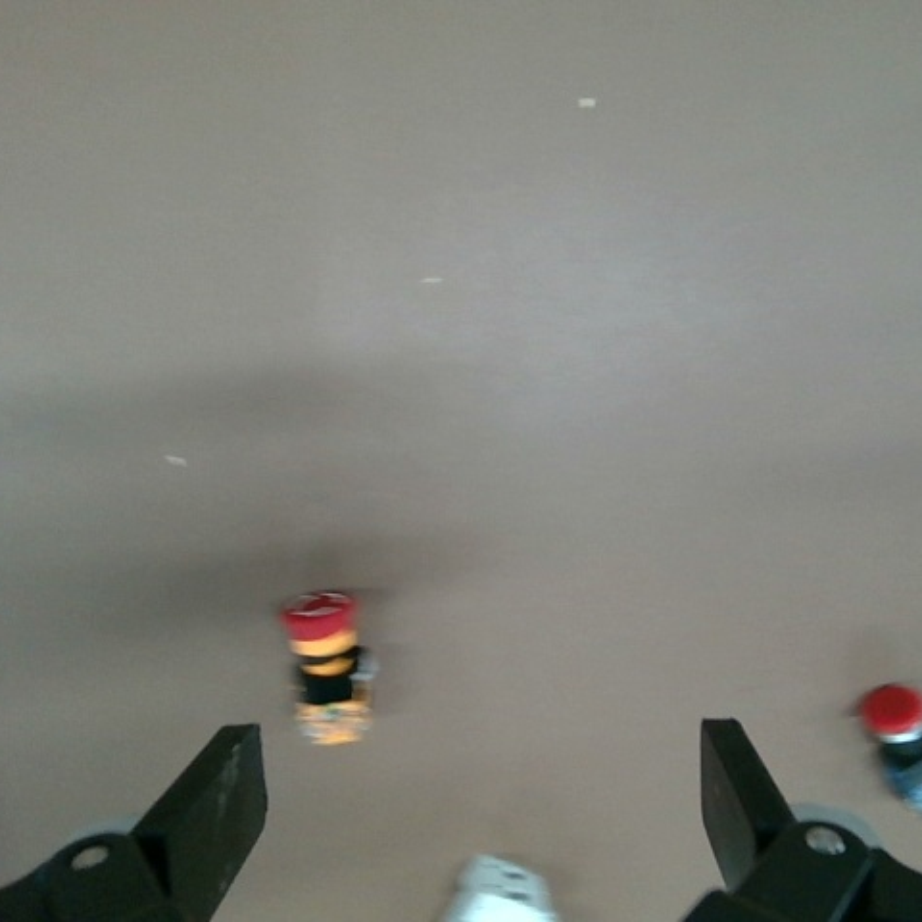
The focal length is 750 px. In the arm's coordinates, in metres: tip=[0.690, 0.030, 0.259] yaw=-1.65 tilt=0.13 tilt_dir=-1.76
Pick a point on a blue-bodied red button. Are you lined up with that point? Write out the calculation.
Blue-bodied red button: pixel (911, 742)
Where the gripper would land: (448, 510)
Offset right in the picture ≈ 0.281 m
Offset up in the picture ≈ -0.154 m
Picture right, in the arm's axes = (cos(yaw), sin(yaw)) = (cos(-1.65), sin(-1.65)) = (-0.079, -0.997)
Picture up, in the arm's axes = (-sin(yaw), cos(yaw)) = (0.997, -0.079)
Move = offset right * picture right + offset up * picture up = 0.281 * (-0.079, -0.997) + (-0.154) * (0.997, -0.079) = (-0.176, -0.268) m
New position = tip + move = (0.690, 0.030) + (-0.176, -0.268) = (0.514, -0.238) m
Distance to move = sqrt((-0.176)^2 + (-0.268)^2) = 0.321 m
Lined up (within 0.02 m)? 0.321 >= 0.02, so no
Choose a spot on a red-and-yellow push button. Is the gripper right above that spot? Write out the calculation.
Red-and-yellow push button: pixel (325, 665)
Where the gripper would land: (448, 510)
Offset right in the picture ≈ -0.069 m
Offset up in the picture ≈ -0.078 m
Picture right, in the arm's axes = (cos(yaw), sin(yaw)) = (cos(-1.65), sin(-1.65)) = (-0.079, -0.997)
Picture up, in the arm's axes = (-sin(yaw), cos(yaw)) = (0.997, -0.079)
Move = offset right * picture right + offset up * picture up = -0.069 * (-0.079, -0.997) + (-0.078) * (0.997, -0.079) = (-0.072, 0.075) m
New position = tip + move = (0.690, 0.030) + (-0.072, 0.075) = (0.618, 0.105) m
Distance to move = sqrt((-0.072)^2 + 0.075^2) = 0.104 m
Lined up (within 0.02 m)? 0.104 >= 0.02, so no
